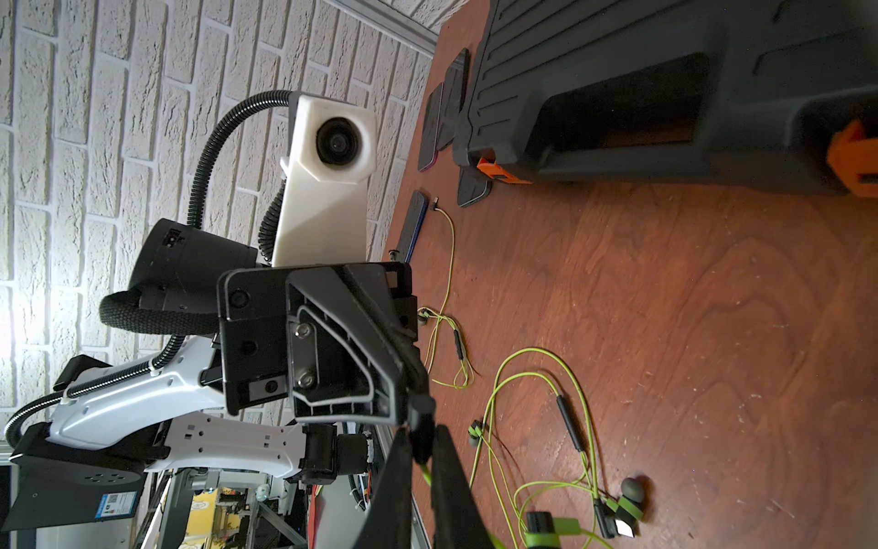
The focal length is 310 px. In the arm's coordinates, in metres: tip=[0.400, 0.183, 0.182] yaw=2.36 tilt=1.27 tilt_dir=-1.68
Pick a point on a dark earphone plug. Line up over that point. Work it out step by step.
Dark earphone plug: pixel (420, 450)
Spot straight below the gripper: (709, 429)
Error right in the picture ≈ 0.006 m (as if seen from straight overhead; perspective puts the point's pixel left of the landing spot)
Error up in the picture ≈ 0.000 m
Picture right, in the arm's axes = (cos(yaw), sin(yaw)) = (cos(2.36), sin(2.36)) = (-0.710, 0.704)
Picture up, in the arm's axes = (-sin(yaw), cos(yaw)) = (-0.704, -0.710)
Move = error right · picture right + error up · picture up = 0.006 · (-0.710, 0.704) + 0.000 · (-0.704, -0.710) = (-0.004, 0.004) m
Goal = tip + move = (0.400, 0.183) + (-0.004, 0.004) = (0.396, 0.187) m
Length of the move = √((-0.004)² + 0.004²) = 0.006 m
Lined up to begin with (within 0.02 m)? 0.006 < 0.02, so yes
